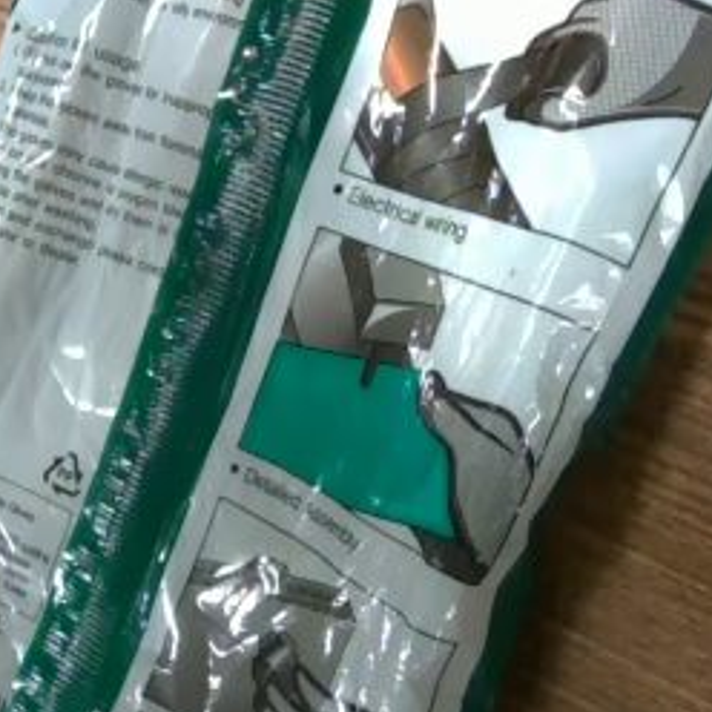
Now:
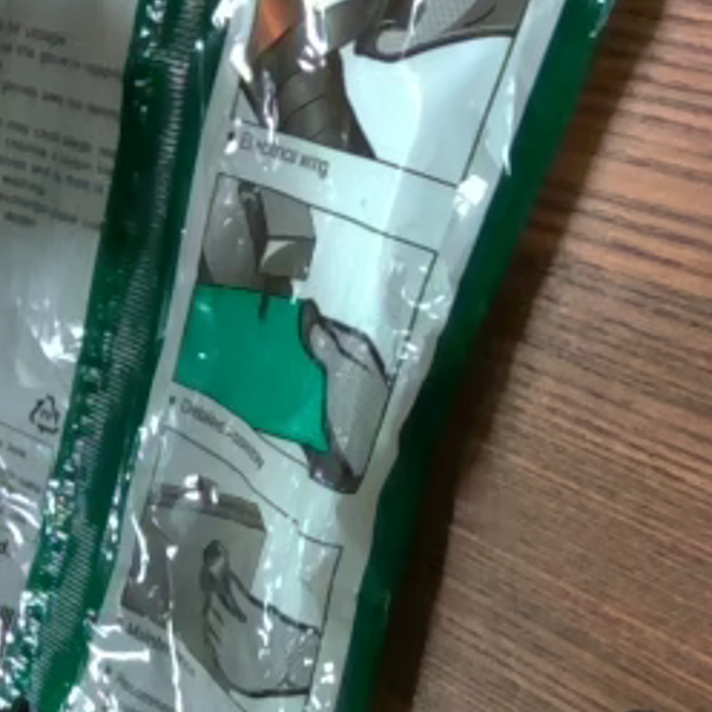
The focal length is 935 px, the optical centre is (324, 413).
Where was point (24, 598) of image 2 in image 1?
[15, 684]
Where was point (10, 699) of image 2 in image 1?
out of view
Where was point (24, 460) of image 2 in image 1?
[31, 524]
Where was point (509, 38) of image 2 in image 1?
[693, 122]
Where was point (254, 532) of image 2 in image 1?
[337, 621]
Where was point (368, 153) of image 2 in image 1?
[522, 222]
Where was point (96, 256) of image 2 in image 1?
[152, 303]
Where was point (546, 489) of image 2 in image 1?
[669, 589]
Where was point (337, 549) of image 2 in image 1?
[451, 646]
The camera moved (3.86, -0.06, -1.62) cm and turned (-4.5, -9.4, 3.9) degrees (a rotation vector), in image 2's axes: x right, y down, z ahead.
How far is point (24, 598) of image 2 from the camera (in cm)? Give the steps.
In image 1: (15, 684)
Lens distortion: small
Corrected for the turn = (15, 684) rotated by (4.5, 9.4, -3.9) degrees = (197, 612)
Parallax in x = 197 − 24 = 173 px
Pixels from centre = 197 − 324 = -127 px
Depth = (focal length × move right − pixels from centre × move ahead) ÷ parallax = (935 × 3.86 − (-127) × (-1.62)) ÷ 173 = (3609.1 − 205.74) ÷ 173 = 3403.36 ÷ 173 = 19.7 cm
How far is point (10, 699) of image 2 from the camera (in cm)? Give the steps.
In image 1: out of view, so can't triangulate
Estimated depth ≈ 20.0 cm
